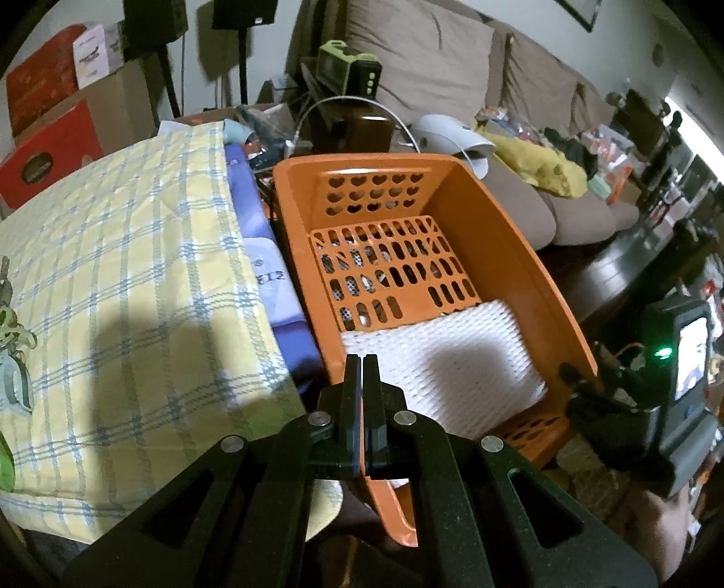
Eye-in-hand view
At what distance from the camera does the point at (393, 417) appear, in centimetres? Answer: 7.8
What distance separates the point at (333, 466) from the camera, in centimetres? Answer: 6.3
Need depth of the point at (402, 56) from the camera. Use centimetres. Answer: 55.6
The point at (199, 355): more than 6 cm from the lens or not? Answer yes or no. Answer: Yes
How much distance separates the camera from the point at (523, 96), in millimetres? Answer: 760
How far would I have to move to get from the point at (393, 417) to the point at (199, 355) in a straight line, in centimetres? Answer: 9.5
